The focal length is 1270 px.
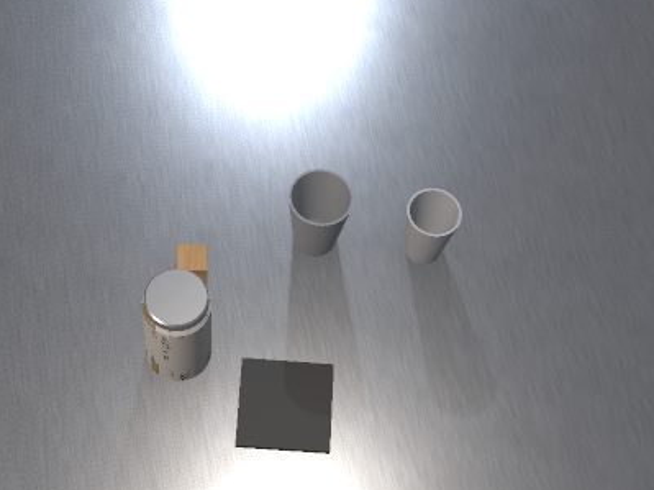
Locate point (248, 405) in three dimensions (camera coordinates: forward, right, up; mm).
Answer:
(1441, -90, -184)

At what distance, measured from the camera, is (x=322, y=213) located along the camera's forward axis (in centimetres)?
155.8

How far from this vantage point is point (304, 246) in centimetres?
152.8

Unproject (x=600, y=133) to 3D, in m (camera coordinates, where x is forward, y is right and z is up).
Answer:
(1.670, 0.360, 0.146)

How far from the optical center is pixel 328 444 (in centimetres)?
142.7

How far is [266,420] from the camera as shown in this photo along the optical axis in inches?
56.49

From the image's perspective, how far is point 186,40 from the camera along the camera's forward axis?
1682 mm

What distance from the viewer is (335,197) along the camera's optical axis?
152.0 cm

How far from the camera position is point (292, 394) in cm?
145.3

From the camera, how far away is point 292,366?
1469mm

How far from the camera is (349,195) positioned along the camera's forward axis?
1484mm
